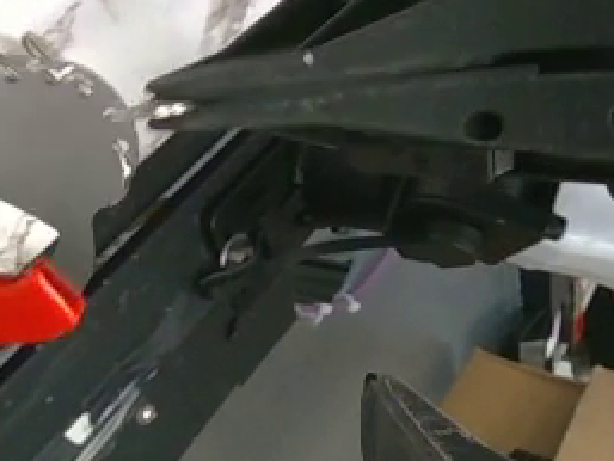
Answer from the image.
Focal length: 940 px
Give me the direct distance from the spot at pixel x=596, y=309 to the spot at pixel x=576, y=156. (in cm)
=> Roughly 123.1 centimeters in a straight line.
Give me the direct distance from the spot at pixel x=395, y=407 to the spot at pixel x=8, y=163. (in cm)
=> Roughly 14.2 centimeters in a straight line.
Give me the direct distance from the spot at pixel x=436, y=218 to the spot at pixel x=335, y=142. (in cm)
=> Roughly 20.2 centimeters in a straight line.
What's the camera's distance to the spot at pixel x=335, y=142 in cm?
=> Roughly 28.4 centimeters from the viewpoint.
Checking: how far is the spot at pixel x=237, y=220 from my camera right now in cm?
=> Depth: 50.3 centimeters.
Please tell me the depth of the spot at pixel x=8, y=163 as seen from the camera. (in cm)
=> It's 23.3 centimeters away.
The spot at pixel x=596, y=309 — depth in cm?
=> It's roughly 140.5 centimeters from the lens.
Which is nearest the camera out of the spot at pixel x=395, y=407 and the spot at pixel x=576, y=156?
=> The spot at pixel x=395, y=407 is nearer the lens.
